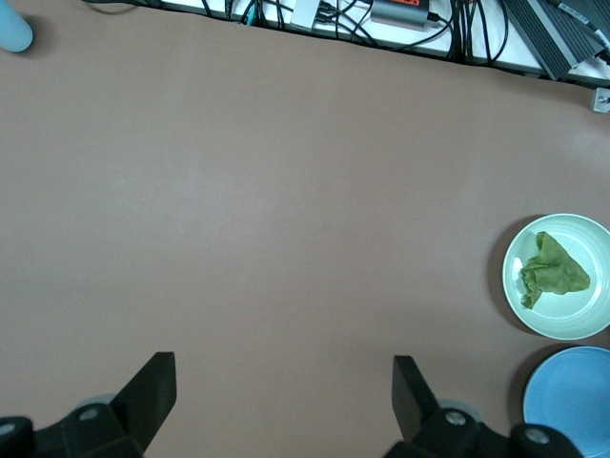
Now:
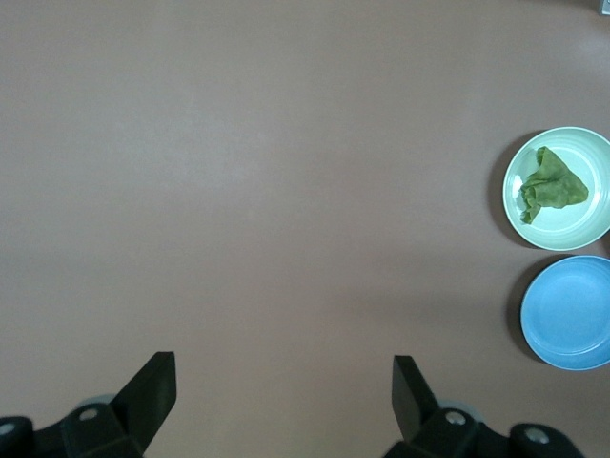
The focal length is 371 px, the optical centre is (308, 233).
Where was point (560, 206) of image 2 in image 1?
[562, 292]
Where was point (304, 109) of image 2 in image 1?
[306, 178]
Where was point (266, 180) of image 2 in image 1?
[262, 246]
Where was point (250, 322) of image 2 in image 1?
[232, 395]
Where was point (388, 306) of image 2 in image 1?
[381, 387]
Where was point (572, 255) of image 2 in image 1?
[576, 345]
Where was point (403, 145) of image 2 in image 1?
[403, 220]
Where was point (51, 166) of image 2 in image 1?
[48, 216]
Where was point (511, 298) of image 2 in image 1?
[513, 386]
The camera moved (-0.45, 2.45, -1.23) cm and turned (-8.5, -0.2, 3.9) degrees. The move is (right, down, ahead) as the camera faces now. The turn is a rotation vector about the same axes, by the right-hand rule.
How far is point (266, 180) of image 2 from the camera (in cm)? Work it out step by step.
Match in image 1: (262, 246)
Lens distortion: small
Corrected for the turn = (262, 246) rotated by (8.5, 0.2, -3.9) degrees = (262, 194)
Disparity in y = 194 − 180 = 14 px
Pixels from centre = 194 − 233 = -39 px
Depth = (focal length × move down − pixels from centre × move ahead) ÷ disparity = (371 × 2.45 − (-39) × (-1.23)) ÷ 14 = (908.95 − 47.97) ÷ 14 = 860.98 ÷ 14 = 61.5 cm
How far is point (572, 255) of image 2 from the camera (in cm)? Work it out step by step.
Match in image 1: (576, 345)
Lens distortion: small
Corrected for the turn = (576, 345) rotated by (8.5, 0.2, -3.9) degrees = (575, 270)
Disparity in y = 270 − 255 = 15 px
Pixels from centre = 270 − 233 = 37 px
Depth = (focal length × move down − pixels from centre × move ahead) ÷ disparity = (371 × 2.45 − 37 × (-1.23)) ÷ 15 = (908.95 − (-45.51)) ÷ 15 = 954.46 ÷ 15 = 63.6 cm
